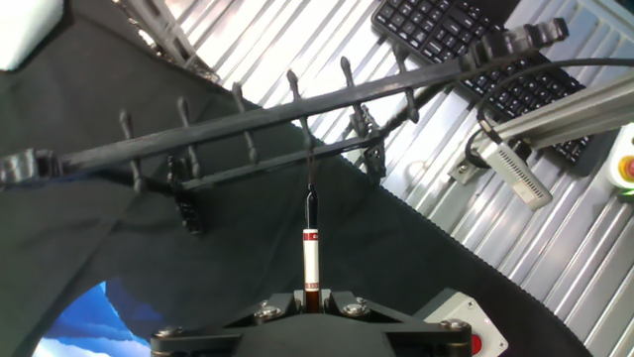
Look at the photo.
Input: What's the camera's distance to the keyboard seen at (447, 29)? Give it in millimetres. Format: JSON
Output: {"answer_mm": 640}
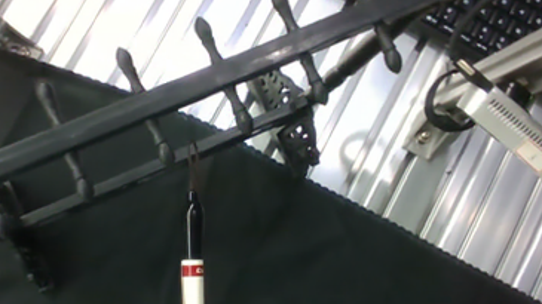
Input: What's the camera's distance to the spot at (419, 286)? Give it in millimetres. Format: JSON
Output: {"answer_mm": 639}
